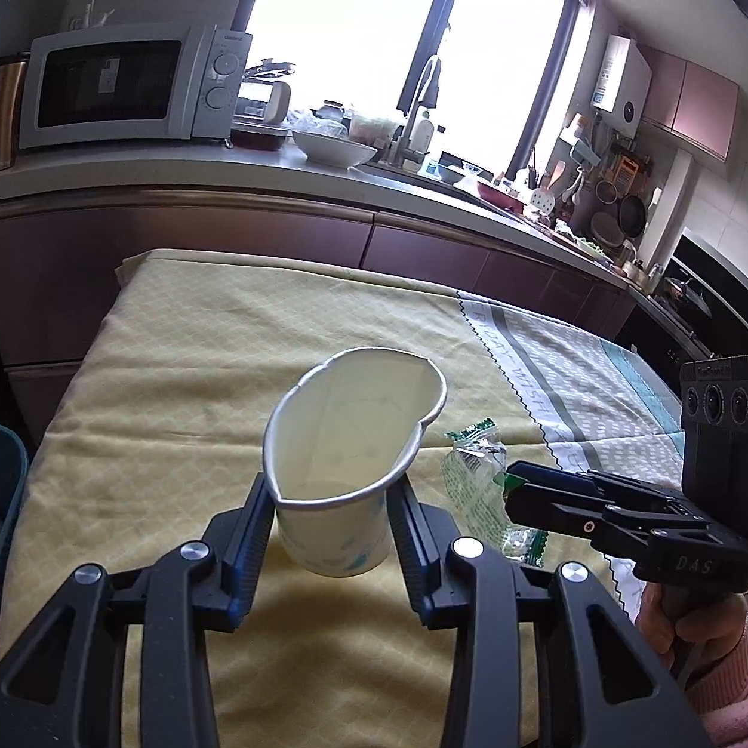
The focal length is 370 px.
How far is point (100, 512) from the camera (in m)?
0.147
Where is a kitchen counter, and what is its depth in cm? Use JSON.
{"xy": [206, 174], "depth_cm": 45.2}
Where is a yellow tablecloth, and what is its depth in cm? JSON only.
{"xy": [182, 382], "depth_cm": 22.4}
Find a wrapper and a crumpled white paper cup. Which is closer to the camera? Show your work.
Wrapper: pixel (475, 478), depth ≈ 15.6 cm
Crumpled white paper cup: pixel (344, 454), depth ≈ 13.1 cm
Compare the depths: 13.1 < 15.6
Closer: crumpled white paper cup
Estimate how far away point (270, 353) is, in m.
0.272
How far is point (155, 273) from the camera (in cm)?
31.5
